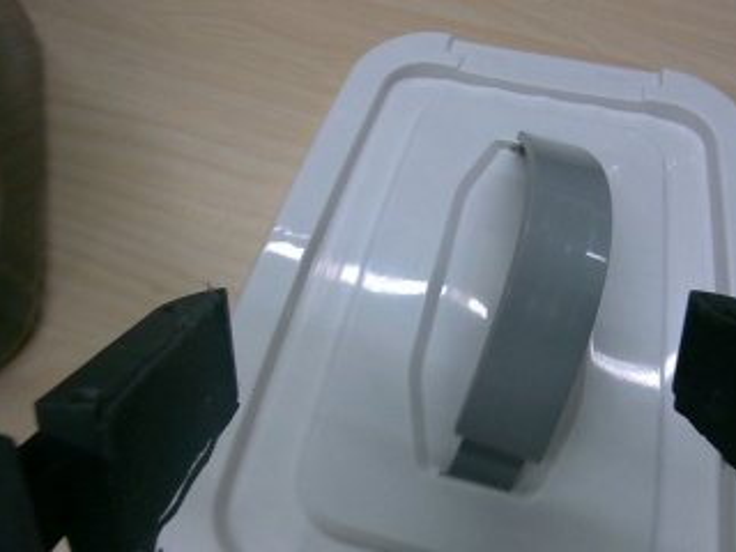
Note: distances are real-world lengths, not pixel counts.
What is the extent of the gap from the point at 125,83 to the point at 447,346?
19.3 cm

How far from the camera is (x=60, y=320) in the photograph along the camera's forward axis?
0.602 ft

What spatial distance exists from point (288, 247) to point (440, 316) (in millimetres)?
58

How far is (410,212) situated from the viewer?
0.19 m

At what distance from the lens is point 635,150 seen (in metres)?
0.19

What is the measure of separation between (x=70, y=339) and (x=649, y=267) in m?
0.20

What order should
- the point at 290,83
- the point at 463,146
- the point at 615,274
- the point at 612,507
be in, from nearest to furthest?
the point at 612,507, the point at 615,274, the point at 463,146, the point at 290,83

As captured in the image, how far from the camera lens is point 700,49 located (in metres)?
0.22

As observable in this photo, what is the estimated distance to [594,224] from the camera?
0.419 ft

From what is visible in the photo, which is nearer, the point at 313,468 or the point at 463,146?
the point at 313,468

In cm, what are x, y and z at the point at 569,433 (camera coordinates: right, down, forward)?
(6.2, 4.9, 14.9)

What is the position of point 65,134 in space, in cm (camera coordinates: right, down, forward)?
(-13.0, -6.1, 22.7)

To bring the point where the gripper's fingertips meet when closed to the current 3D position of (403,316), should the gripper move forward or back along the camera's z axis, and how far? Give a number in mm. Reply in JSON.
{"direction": "forward", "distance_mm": 61}

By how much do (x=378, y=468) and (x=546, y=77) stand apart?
0.562 feet

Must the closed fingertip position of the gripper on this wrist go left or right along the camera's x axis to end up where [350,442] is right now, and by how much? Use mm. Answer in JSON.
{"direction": "left", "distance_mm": 24}

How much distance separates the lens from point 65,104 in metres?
0.24

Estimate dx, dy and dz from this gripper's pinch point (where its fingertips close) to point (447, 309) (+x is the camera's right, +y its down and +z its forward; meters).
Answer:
(0.009, 0.005, 0.061)

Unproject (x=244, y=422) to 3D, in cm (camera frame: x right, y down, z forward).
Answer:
(-3.8, 4.5, 15.8)

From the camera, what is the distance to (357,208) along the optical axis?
18.9 centimetres

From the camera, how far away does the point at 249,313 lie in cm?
16.8

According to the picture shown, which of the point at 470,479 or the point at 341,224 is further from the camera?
the point at 341,224

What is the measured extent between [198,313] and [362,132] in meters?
0.14

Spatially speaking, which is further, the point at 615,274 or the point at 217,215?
the point at 217,215

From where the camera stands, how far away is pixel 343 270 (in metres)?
0.18

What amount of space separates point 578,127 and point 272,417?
0.531 ft

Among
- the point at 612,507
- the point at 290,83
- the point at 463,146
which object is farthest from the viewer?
the point at 290,83

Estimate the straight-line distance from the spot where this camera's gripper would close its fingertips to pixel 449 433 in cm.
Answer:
6.0
